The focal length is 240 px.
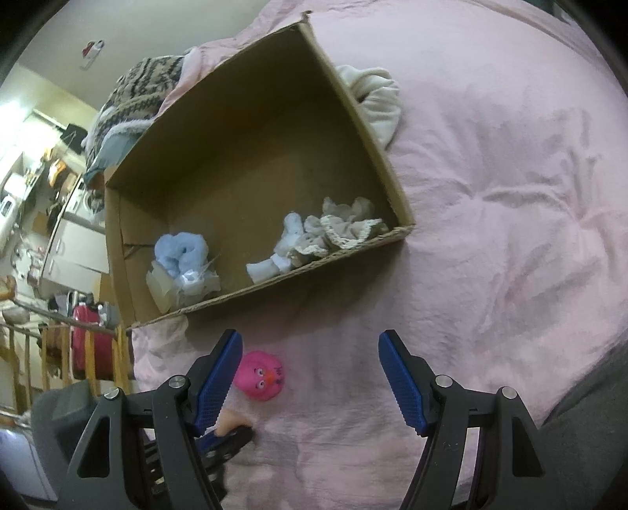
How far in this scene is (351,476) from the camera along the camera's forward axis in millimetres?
125

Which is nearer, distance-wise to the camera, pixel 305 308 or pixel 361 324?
pixel 361 324

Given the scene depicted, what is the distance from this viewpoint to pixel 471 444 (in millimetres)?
100

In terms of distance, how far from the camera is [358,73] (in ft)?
0.65

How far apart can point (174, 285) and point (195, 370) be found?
15.3cm

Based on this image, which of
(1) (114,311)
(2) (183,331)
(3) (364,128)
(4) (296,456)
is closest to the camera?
(3) (364,128)

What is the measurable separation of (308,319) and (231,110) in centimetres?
21.7

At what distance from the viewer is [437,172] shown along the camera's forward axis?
187 millimetres

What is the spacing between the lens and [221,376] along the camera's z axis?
8.7cm

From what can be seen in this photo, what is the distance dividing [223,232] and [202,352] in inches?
5.39

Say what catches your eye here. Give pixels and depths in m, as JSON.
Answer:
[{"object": "cardboard box", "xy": [251, 172], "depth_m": 0.243}]

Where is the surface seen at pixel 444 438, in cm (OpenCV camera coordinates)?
(3.7, 4.7, 4.8)

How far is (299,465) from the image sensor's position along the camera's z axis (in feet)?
0.50

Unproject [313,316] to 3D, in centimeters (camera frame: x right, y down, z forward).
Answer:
(0.1, 3.7, 20.1)

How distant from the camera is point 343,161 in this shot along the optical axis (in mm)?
207

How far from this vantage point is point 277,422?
0.18 metres

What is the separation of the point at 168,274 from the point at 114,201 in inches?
5.35

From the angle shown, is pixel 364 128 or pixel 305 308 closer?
pixel 364 128
